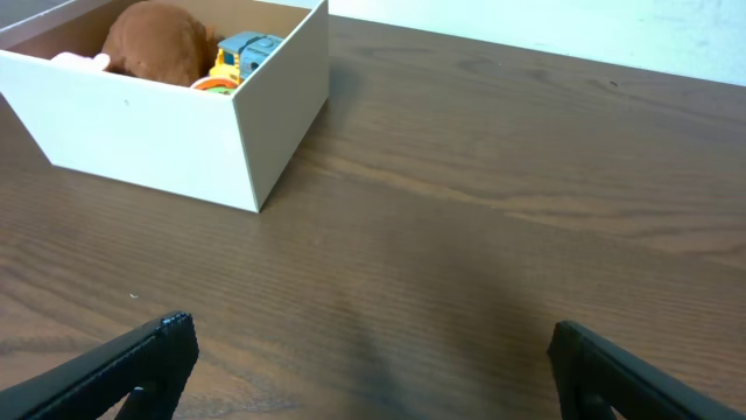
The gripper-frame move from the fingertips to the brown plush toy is 183 mm left, 64 mm up and 278 mm forward.
